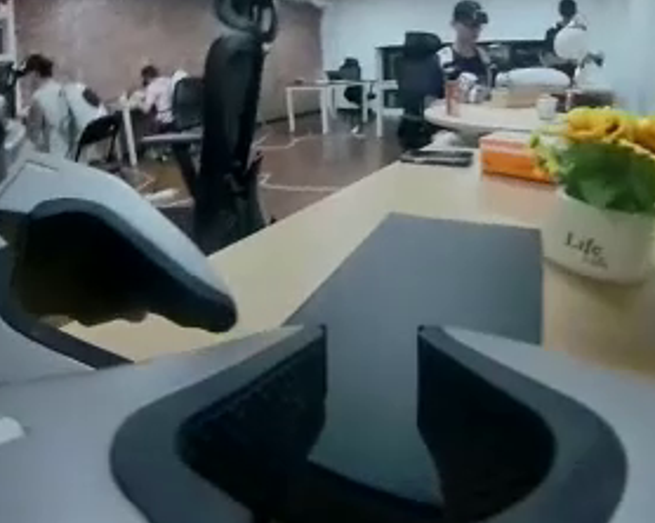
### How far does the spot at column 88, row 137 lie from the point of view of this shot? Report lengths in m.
2.16m

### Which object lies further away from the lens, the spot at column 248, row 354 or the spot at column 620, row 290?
The spot at column 620, row 290

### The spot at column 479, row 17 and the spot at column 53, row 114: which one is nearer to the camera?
The spot at column 479, row 17

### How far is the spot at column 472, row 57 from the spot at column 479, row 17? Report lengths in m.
0.26m

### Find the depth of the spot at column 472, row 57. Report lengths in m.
1.73m

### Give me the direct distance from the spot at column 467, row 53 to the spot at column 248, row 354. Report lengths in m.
2.19m

